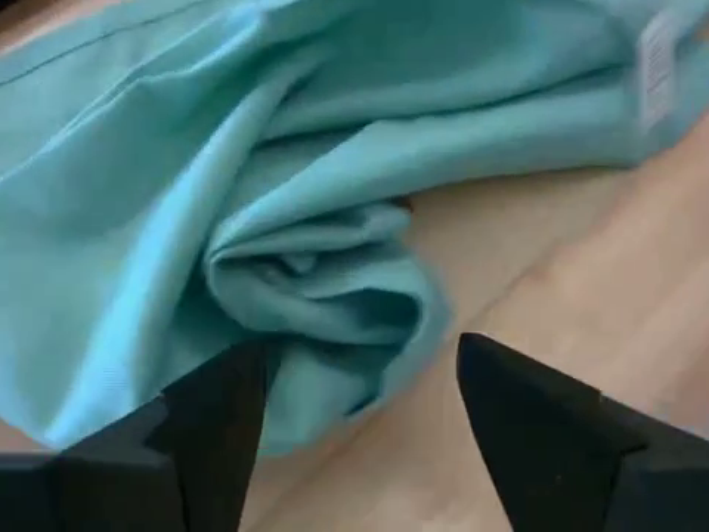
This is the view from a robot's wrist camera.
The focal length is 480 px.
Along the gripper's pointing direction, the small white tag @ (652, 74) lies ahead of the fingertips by 0.13 meters.
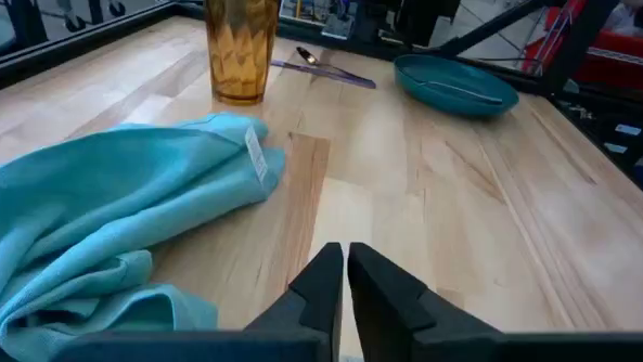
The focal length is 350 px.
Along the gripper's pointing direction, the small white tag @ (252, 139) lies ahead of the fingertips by 0.20 meters.
